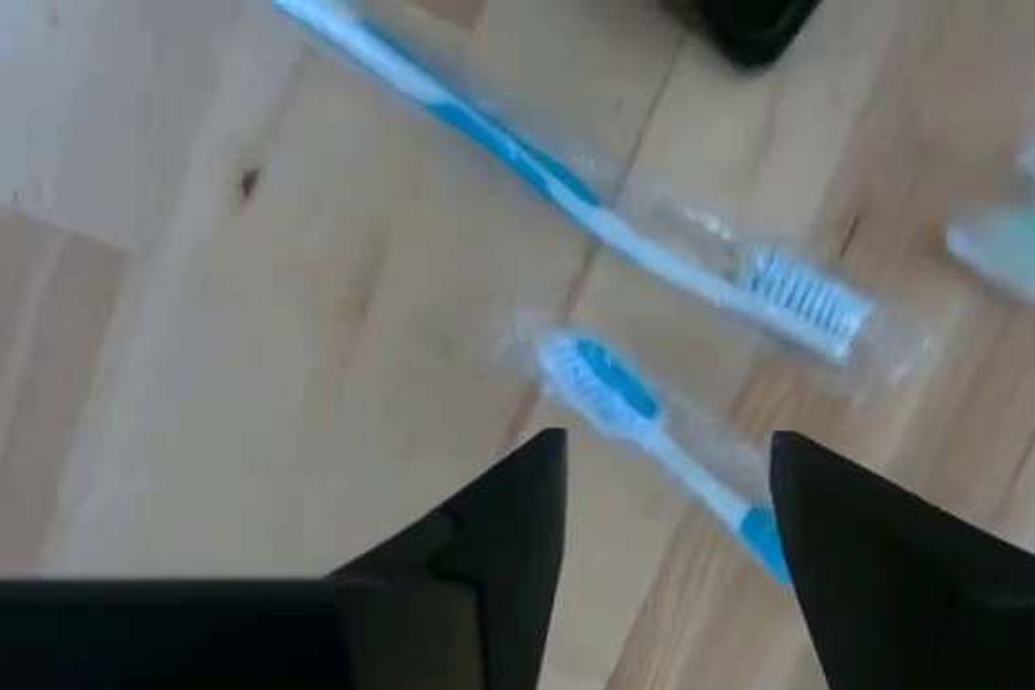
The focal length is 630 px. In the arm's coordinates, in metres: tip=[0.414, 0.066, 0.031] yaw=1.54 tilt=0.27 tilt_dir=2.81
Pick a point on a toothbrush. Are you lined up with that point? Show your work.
Toothbrush: at (592, 381)
Going straight down, the gripper lands at: (644, 414)
Error right in the picture: about -0.011 m
Error up in the picture: about 0.007 m
Picture right, in the arm's axes = (cos(yaw), sin(yaw)) = (cos(1.54), sin(1.54)) = (0.031, 1.000)
Picture up, in the arm's axes = (-sin(yaw), cos(yaw)) = (-1.000, 0.031)
Move = error right * picture right + error up * picture up = -0.011 * (0.031, 1.000) + 0.007 * (-1.000, 0.031) = (-0.007, -0.011) m
Target = tip + move = (0.414, 0.066) + (-0.007, -0.011) = (0.407, 0.055) m
Distance to move = sqrt((-0.007)^2 + (-0.011)^2) = 0.013 m
Lined up (within 0.02 m)? 0.013 < 0.02, so yes
